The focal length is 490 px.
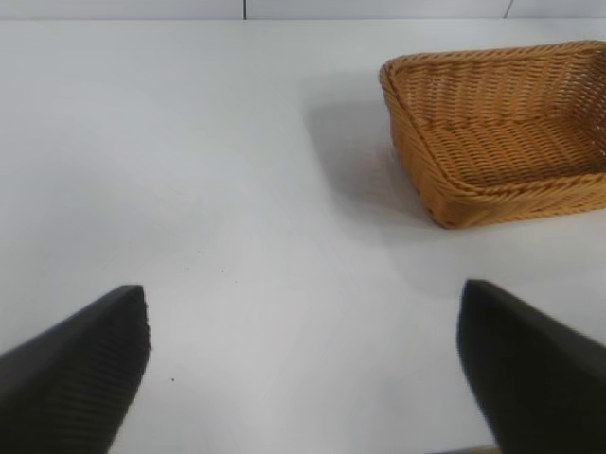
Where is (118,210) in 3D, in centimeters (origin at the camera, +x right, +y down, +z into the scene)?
(-17.4, -0.4, 44.9)

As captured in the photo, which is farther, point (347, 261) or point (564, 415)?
point (347, 261)

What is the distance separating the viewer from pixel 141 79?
22.47 inches

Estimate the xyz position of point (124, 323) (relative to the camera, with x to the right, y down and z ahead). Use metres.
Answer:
(-0.041, 0.024, 0.108)

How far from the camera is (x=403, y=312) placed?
406 mm

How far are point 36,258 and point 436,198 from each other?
0.344 m

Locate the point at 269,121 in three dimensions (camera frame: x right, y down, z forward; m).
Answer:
(-0.044, -0.104, 0.546)

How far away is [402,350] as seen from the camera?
38.5 centimetres

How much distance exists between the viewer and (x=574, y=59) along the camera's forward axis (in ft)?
1.710

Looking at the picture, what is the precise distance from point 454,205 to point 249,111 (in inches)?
10.21

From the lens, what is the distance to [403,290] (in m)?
0.420

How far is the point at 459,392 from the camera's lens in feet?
1.207

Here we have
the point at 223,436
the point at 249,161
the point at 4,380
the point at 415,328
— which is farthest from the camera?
the point at 249,161

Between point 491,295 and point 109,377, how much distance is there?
8.4 centimetres

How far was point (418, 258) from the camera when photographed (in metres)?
0.443

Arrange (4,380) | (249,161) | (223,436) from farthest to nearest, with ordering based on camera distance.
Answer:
(249,161) → (223,436) → (4,380)

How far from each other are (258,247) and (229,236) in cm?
2.9

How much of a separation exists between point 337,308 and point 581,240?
0.254 metres

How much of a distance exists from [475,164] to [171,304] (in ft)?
1.088

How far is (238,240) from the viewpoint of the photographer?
43.9 centimetres

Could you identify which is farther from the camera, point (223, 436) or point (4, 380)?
point (223, 436)

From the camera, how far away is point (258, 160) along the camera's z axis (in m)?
0.506

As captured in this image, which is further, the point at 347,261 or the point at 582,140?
the point at 582,140
